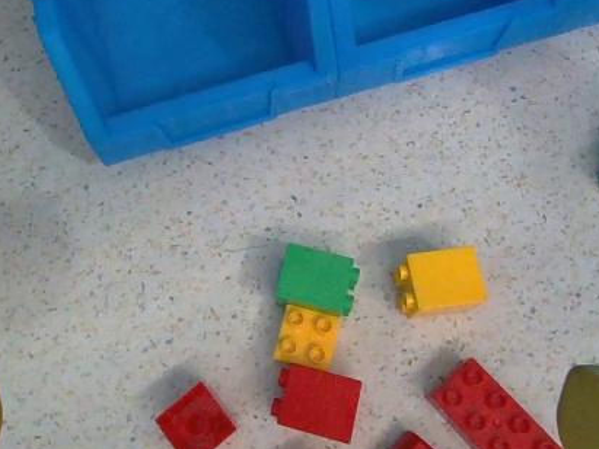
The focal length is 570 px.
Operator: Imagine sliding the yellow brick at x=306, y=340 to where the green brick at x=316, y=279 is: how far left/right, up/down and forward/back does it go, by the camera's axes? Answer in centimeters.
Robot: Right 1 centimeter, up 3 centimeters, back 0 centimeters.
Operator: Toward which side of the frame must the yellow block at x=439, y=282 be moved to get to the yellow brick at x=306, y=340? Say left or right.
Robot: Left.
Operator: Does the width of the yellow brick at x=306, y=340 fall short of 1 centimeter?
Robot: Nope.
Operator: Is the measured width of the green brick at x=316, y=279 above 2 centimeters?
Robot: Yep.
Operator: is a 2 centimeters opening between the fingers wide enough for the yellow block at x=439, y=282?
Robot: Nope.
